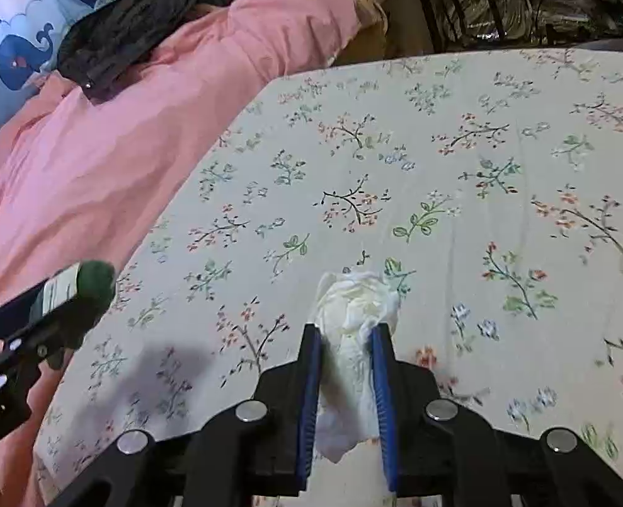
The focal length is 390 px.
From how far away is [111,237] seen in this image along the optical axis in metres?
0.34

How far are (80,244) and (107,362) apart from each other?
0.433 ft

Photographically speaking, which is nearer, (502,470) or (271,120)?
(502,470)

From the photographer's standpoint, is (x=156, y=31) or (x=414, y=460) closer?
(x=414, y=460)

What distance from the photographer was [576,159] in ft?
0.67

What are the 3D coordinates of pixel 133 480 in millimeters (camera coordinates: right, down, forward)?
(-33, 40, 55)

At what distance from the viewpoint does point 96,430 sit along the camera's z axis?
0.22m

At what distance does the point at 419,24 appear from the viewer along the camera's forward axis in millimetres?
1052

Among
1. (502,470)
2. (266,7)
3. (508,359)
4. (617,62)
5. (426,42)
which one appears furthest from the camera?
(426,42)

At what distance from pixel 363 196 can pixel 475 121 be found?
0.11 metres

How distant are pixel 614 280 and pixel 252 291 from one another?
213 mm

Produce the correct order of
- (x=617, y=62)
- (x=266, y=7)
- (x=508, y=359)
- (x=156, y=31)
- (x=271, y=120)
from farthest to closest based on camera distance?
(x=156, y=31) > (x=266, y=7) > (x=271, y=120) > (x=617, y=62) > (x=508, y=359)

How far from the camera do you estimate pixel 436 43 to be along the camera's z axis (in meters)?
1.16

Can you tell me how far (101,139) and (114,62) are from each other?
27.7 cm

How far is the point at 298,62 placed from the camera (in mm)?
500

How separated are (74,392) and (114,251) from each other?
0.459ft

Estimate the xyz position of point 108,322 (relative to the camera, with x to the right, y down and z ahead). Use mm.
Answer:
(-170, 57, 288)

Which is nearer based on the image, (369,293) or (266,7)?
(369,293)

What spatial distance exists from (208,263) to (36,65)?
1431 mm

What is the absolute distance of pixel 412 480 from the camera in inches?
2.40

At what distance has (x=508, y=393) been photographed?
0.481 ft

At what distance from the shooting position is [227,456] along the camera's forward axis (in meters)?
0.06

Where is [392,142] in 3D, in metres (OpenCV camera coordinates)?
(0.063, -0.087, 0.290)
